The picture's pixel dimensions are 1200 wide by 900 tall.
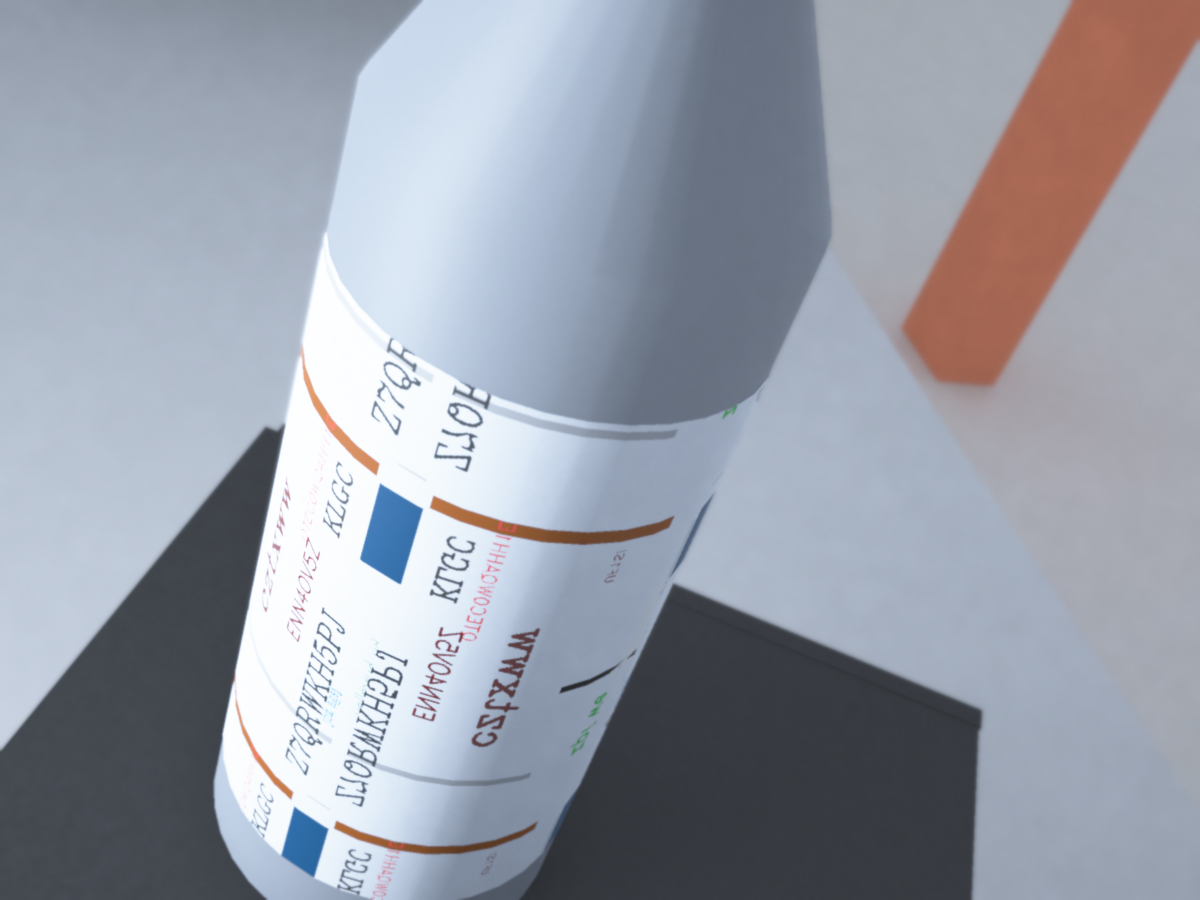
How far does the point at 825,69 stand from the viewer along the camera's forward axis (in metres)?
3.40

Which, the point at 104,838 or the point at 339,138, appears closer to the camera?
the point at 104,838

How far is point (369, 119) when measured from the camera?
17.9cm

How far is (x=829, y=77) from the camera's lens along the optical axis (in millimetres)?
3363

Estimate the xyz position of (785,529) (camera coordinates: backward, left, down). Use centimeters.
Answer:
(-92.4, -12.3, 5.3)

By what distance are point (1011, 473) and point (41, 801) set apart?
213.5cm

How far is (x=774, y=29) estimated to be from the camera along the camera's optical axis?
0.554 ft

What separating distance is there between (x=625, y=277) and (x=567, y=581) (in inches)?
2.07

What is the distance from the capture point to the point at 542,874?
0.28 metres

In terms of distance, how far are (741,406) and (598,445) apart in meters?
0.02

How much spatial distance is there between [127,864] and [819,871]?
0.469 feet

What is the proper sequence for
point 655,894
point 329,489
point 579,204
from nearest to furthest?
point 579,204 → point 329,489 → point 655,894

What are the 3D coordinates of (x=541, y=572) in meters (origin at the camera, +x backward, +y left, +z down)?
(-0.200, 0.008, 0.018)

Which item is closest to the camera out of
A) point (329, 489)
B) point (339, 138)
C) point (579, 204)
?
point (579, 204)

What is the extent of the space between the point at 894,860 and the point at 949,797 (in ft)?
0.09

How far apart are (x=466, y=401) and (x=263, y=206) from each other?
0.90 meters

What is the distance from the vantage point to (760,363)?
0.634ft

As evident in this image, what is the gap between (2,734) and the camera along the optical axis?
637 millimetres

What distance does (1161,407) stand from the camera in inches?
101.49

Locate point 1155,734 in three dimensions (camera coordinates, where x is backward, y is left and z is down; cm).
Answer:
(-186.6, -74.1, 38.0)

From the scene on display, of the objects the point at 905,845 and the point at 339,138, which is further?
the point at 339,138

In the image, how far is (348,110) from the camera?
1.19 m

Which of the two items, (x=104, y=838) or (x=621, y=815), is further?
(x=621, y=815)
